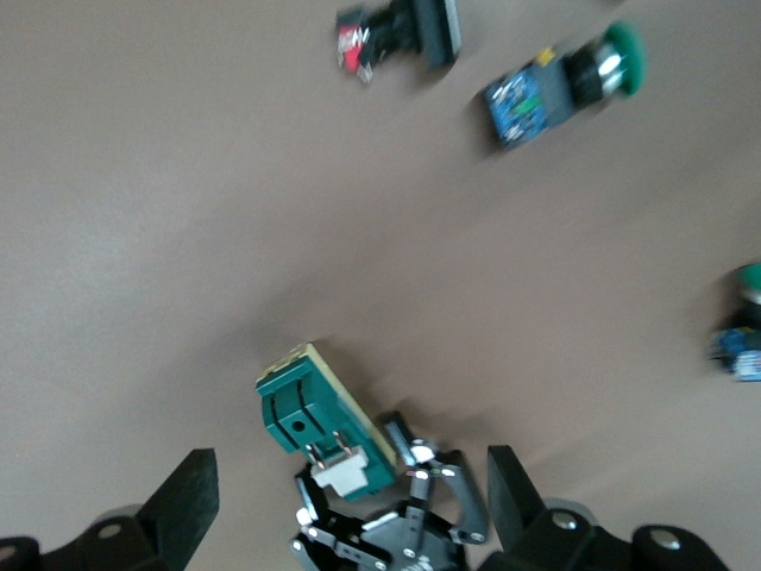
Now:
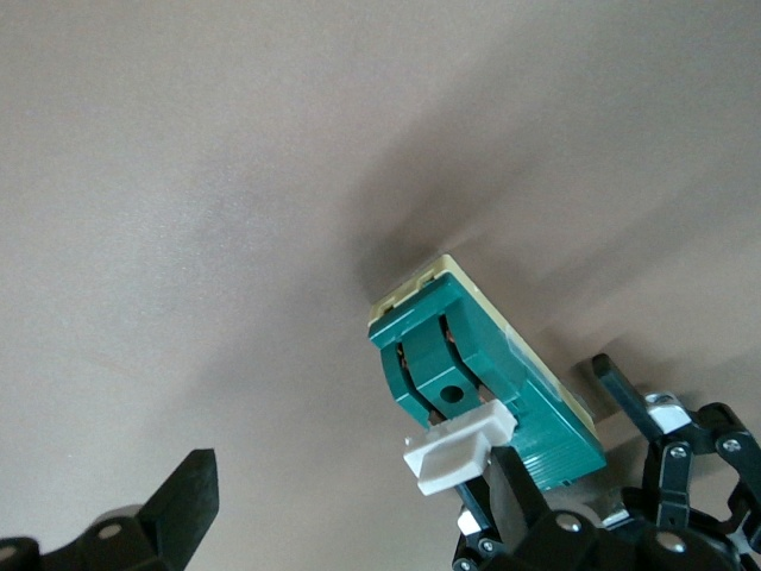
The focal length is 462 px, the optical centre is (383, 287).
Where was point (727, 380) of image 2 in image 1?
[471, 431]
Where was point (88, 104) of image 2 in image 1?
[98, 229]
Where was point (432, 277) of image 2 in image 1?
[297, 357]
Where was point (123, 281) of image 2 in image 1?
[94, 334]
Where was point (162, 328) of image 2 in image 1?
[115, 367]
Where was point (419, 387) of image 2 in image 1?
[280, 420]
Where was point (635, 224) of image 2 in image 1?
[416, 338]
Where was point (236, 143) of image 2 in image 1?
[189, 264]
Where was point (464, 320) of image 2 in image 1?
[310, 385]
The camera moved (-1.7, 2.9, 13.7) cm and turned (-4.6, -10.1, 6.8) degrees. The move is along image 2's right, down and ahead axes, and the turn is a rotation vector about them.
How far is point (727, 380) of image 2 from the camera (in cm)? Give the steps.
Same point in image 1: (471, 431)
Lens distortion: small
With the camera's turn undone = (471, 431) rotated by (4.6, 10.1, -6.8) degrees = (571, 381)
Disparity in x = 571 - 727 = -156 px
Pixels from centre = 571 - 383 = 188 px
Depth = (focal length * move right - pixels from centre * move ahead) / disparity = (462 * (-1.7) - 188 * 13.7) / (-156) = (-785.4 - 2575.6) / (-156) = -3361 / (-156) = 21.5 cm
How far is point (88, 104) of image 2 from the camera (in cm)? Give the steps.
Same point in image 1: (98, 229)
Lens distortion: small
With the camera's turn undone = (98, 229) rotated by (4.6, 10.1, -6.8) degrees = (192, 225)
Disparity in y = 225 - 104 = 121 px
Pixels from centre = 225 - 287 = -62 px
Depth = (focal length * move down - pixels from centre * move ahead) / disparity = (462 * 2.9 - (-62) * 13.7) / 121 = (1339.8 - (-849.4)) / 121 = 2189.2 / 121 = 18.1 cm
